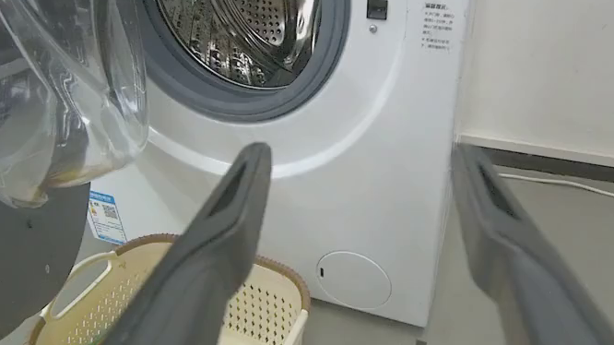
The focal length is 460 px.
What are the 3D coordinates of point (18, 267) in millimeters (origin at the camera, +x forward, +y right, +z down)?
(343, -204, 67)

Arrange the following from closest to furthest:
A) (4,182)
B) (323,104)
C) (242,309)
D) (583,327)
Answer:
(583,327)
(4,182)
(323,104)
(242,309)

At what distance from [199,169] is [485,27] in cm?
64.3

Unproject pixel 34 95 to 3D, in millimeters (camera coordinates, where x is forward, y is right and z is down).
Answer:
(339, -197, -56)

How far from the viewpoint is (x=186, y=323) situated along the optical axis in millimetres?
74

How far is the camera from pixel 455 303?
73.8 cm

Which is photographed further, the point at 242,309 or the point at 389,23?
the point at 242,309

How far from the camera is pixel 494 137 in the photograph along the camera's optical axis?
1020 mm

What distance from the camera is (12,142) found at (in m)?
0.33

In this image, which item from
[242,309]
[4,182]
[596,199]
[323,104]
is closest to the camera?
[4,182]

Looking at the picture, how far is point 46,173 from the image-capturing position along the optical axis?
36.3 cm

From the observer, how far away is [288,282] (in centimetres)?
61.0

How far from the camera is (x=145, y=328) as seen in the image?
7.1cm

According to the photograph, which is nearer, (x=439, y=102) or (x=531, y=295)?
(x=531, y=295)

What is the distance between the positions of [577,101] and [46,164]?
0.96 metres

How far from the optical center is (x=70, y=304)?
600mm

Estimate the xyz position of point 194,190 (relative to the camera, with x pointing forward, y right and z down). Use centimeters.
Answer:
(68.7, -16.4, 2.5)

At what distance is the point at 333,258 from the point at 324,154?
6.55 inches

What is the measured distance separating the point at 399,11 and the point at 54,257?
1.274 feet

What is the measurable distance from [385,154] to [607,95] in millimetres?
649

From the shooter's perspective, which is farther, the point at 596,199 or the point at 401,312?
the point at 596,199

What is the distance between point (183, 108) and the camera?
2.116 feet
